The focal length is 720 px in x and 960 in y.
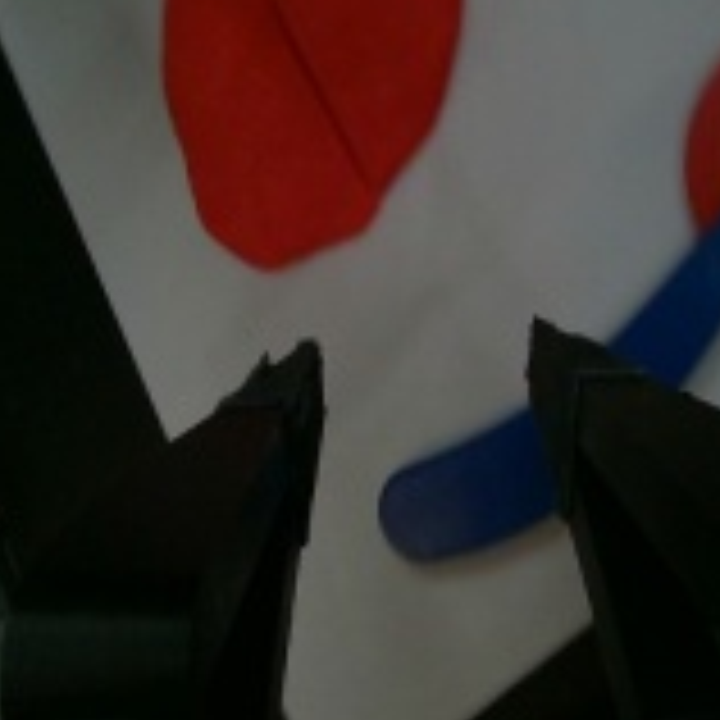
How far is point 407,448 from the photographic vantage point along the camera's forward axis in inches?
9.43

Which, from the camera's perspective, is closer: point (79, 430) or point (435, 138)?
point (435, 138)

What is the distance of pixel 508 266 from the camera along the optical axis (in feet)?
0.725

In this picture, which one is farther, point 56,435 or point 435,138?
point 56,435

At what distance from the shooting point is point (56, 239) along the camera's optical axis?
1.003ft

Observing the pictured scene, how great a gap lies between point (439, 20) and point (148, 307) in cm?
14.1

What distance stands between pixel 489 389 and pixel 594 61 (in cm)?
8.2

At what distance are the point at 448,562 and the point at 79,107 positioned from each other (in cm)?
20.2

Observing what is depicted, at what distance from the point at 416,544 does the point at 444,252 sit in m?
0.071

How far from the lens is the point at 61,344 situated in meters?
0.308

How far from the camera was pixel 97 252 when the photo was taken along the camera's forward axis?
29.4cm

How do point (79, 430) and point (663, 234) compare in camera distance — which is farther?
point (79, 430)

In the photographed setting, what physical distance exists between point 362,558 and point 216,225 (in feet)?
0.344

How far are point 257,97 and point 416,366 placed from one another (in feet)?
0.305

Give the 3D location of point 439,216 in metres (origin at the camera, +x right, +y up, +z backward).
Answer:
(0.026, 0.035, -0.230)

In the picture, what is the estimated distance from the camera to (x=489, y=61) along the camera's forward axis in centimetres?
22.0

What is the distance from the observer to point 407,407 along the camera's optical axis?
0.239 metres

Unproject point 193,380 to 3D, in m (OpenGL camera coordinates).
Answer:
(-0.063, -0.006, -0.276)

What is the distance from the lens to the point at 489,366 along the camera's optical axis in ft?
0.740

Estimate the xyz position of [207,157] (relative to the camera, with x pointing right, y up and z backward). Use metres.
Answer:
(-0.057, 0.057, -0.267)

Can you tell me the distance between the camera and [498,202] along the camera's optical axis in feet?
0.725
